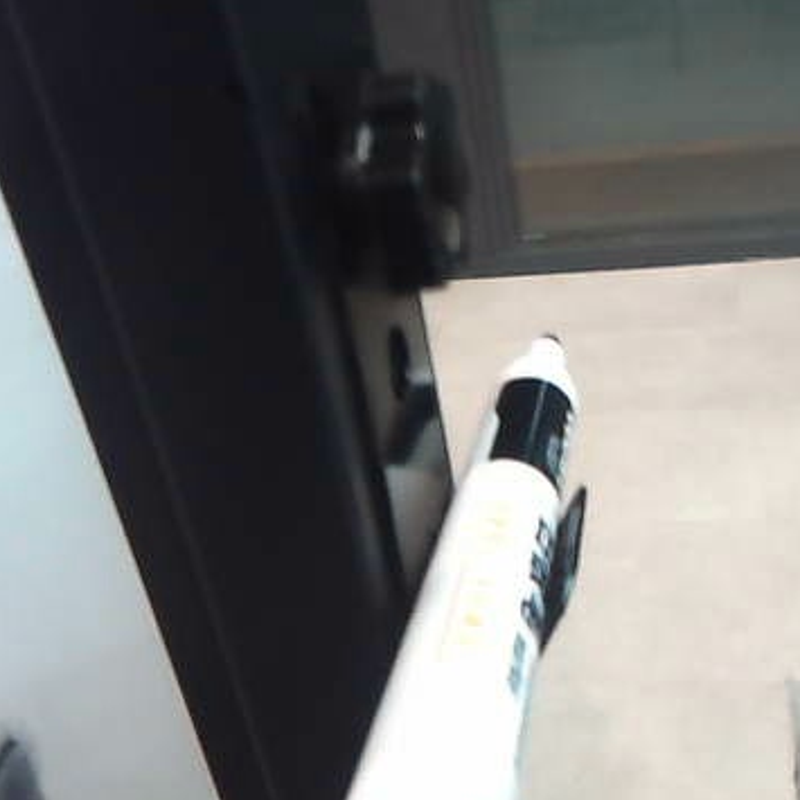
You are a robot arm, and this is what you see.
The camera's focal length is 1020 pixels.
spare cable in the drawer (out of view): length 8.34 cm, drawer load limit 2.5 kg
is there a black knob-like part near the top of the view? yes
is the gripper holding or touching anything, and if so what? can't tell, no clear gripper fingers in view
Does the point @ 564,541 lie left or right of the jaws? right
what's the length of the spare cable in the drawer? 8.34 cm
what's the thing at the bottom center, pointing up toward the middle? a white and black marker or pen
